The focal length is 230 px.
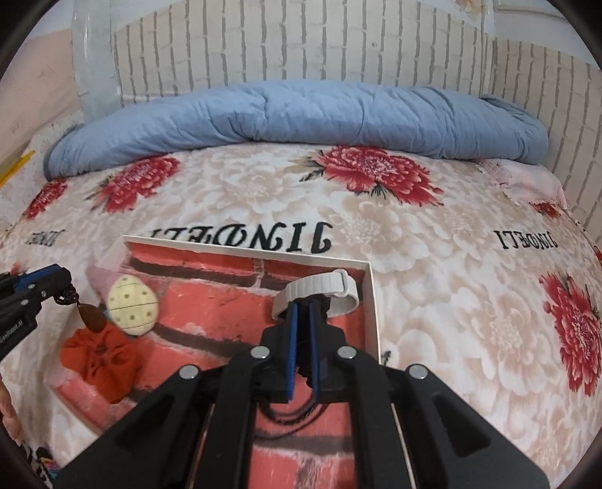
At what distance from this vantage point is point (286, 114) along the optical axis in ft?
1.66

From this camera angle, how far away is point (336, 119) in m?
0.51

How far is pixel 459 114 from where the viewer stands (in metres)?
0.47

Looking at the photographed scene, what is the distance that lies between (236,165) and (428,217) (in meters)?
0.39

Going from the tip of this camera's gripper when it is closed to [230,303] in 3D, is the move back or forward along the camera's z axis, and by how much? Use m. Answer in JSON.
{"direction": "forward", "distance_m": 0.101}

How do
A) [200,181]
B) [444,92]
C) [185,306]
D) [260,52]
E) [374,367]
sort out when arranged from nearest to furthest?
[374,367], [185,306], [200,181], [444,92], [260,52]

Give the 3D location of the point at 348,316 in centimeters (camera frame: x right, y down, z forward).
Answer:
(4.7, 7.0, 22.3)

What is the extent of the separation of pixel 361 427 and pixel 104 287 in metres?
0.27

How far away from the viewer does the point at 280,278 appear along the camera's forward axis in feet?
0.84

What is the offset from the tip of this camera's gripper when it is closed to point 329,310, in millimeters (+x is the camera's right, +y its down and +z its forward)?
(25, 24, 84)

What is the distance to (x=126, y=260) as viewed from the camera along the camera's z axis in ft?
0.85

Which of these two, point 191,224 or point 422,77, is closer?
point 191,224

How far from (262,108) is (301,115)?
0.10m

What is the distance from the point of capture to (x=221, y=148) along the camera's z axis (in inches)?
21.28

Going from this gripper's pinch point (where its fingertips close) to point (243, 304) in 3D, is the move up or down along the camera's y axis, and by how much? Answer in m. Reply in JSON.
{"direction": "down", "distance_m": 0.023}

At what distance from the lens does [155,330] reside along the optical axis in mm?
198

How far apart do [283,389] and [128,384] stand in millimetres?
185

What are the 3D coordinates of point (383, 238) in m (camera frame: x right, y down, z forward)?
(0.110, -0.011, 0.297)

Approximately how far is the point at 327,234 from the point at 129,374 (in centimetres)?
28.2

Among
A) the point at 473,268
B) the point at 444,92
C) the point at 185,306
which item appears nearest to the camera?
the point at 185,306

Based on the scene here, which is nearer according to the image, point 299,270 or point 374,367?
point 374,367

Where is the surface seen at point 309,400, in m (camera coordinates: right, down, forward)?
(0.007, 0.129, 0.163)

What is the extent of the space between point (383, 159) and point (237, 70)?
2.381 feet

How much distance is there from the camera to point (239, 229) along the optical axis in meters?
0.31

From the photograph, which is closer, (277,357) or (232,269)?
(277,357)

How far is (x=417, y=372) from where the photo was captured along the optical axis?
0.06 meters

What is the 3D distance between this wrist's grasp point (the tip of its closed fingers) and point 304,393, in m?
0.10
